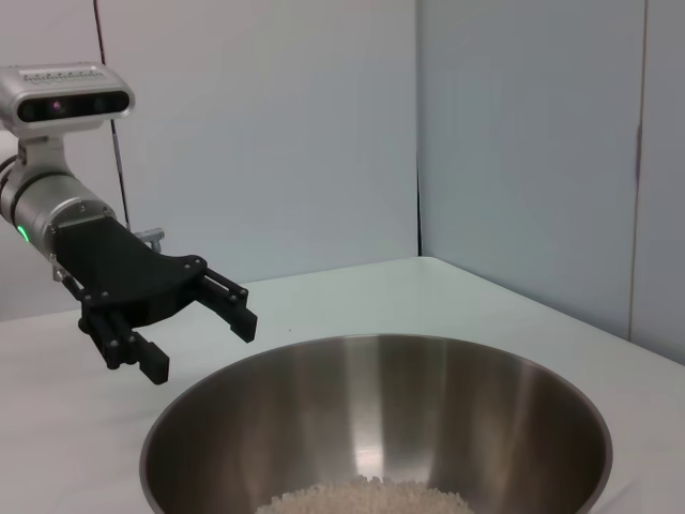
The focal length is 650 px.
**Question:** the depth at the spot at pixel 543,100 in cm?
**Answer:** 69.9 cm

**Question:** the depth at the spot at pixel 330,120 in cm?
**Answer:** 87.6 cm

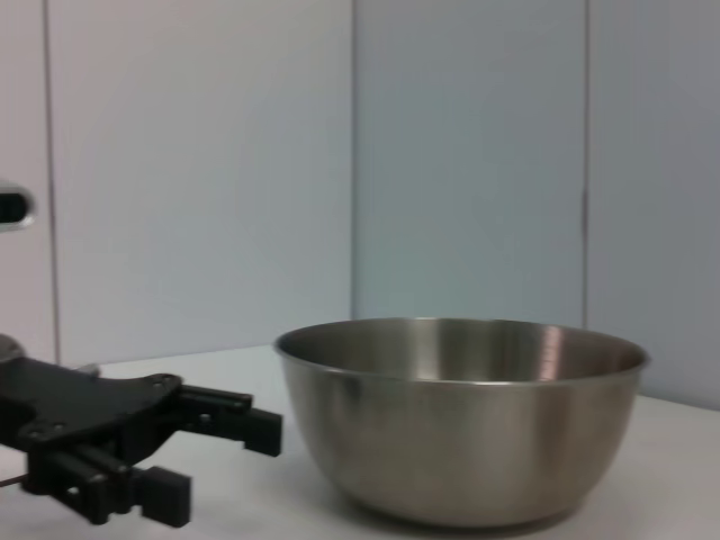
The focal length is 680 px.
**Question:** the depth at the spot at pixel 231,411 in cm?
**Answer:** 34.4 cm

**Question:** the depth at the spot at pixel 676,407 in cm?
**Answer:** 63.2 cm

